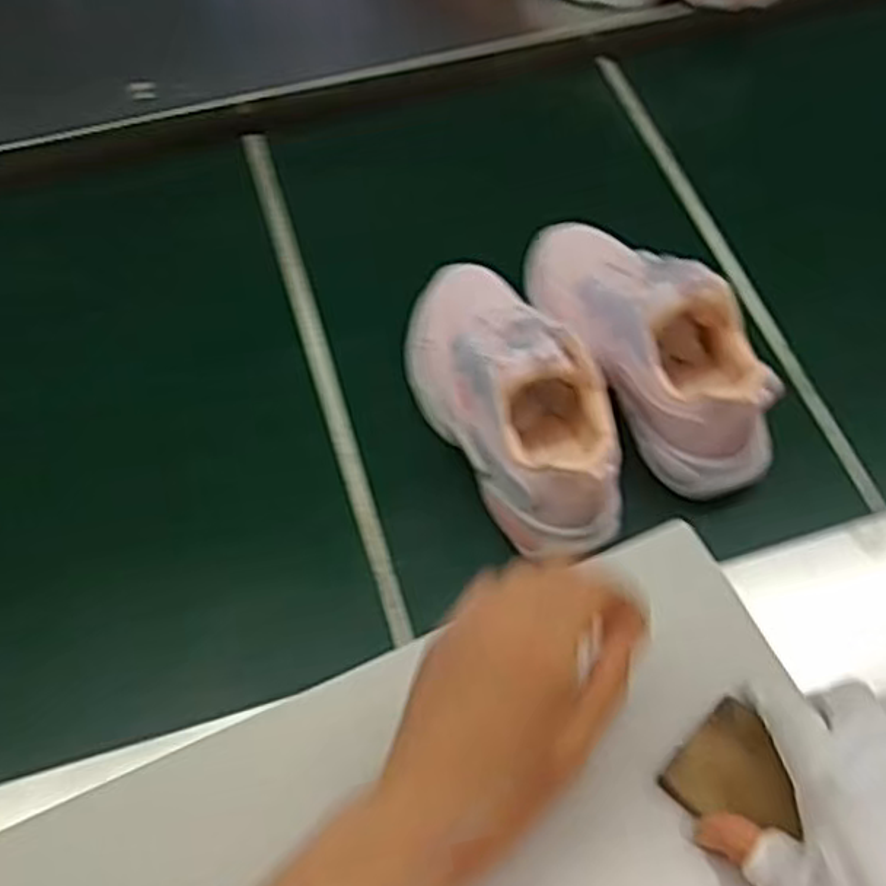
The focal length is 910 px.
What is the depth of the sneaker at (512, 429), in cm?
56.9
